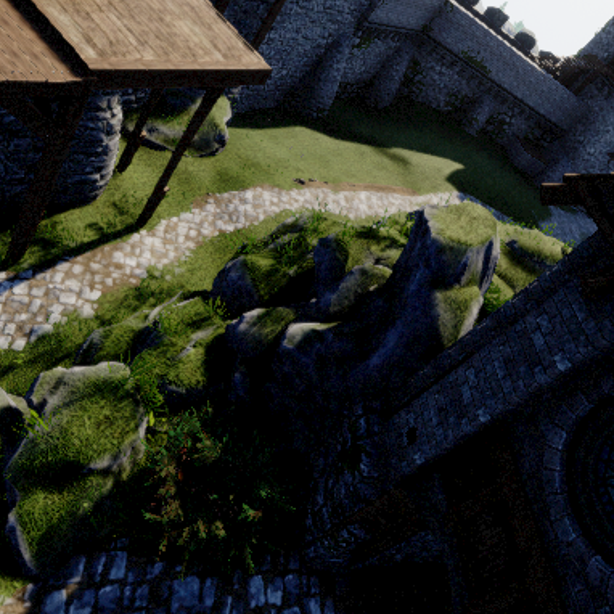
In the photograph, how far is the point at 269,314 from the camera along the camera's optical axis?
1092cm

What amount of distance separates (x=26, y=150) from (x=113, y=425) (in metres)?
7.47

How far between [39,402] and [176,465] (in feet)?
8.66

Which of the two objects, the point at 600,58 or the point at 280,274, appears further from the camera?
the point at 600,58

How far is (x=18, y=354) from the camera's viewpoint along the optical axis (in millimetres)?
12289

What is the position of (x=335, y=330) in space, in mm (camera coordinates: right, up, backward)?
(588, -381, -9832)

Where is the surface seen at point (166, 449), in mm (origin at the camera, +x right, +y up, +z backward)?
(-2099, -2135, -8899)

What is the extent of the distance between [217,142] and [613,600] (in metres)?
19.2

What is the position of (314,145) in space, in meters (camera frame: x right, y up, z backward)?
(0.47, 8.86, -27.27)

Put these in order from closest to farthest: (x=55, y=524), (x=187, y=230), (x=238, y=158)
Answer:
(x=55, y=524) → (x=187, y=230) → (x=238, y=158)

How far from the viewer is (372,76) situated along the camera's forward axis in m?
34.3

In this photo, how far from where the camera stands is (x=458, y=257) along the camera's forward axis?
9.69 metres

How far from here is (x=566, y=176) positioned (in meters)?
6.49

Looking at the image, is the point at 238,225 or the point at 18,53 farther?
the point at 238,225

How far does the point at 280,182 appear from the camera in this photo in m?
20.9

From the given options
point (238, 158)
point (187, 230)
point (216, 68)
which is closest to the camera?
point (216, 68)

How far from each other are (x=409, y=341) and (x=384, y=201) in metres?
15.6

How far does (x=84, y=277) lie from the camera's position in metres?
13.9

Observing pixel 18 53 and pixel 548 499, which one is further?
pixel 18 53

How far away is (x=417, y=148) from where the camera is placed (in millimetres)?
32189

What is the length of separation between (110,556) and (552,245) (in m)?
14.9

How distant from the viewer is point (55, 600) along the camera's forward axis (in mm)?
8407

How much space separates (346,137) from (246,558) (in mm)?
25764
